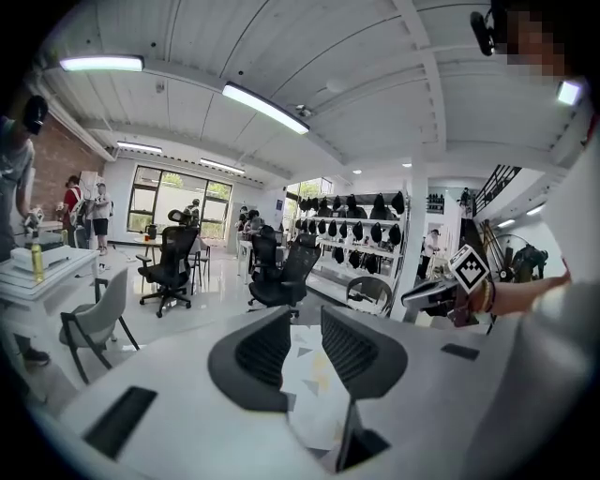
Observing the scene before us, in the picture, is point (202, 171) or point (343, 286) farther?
point (202, 171)

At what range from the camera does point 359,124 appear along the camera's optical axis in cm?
169.8

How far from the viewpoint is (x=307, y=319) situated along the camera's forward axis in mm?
1728

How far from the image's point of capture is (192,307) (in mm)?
1399

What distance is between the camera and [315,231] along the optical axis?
2.601m

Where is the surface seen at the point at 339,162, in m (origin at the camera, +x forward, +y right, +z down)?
(2.656, 0.770, -1.559)

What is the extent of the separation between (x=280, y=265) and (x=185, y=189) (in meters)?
3.801

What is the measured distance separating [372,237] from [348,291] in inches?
30.02

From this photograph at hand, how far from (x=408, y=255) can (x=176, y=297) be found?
3208 millimetres

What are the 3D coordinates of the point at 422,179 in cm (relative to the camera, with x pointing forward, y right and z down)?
(169.4, 184.2, -90.5)

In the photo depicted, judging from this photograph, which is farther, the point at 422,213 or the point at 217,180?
the point at 217,180

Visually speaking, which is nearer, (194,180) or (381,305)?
(381,305)

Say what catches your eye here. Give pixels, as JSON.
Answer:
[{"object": "tablecloth", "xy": [314, 398]}]

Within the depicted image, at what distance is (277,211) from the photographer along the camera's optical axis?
5.374 metres

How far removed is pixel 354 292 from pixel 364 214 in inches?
46.69

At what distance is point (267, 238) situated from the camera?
1739 mm

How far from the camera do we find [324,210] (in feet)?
8.377

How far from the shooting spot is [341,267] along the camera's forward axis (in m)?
2.112
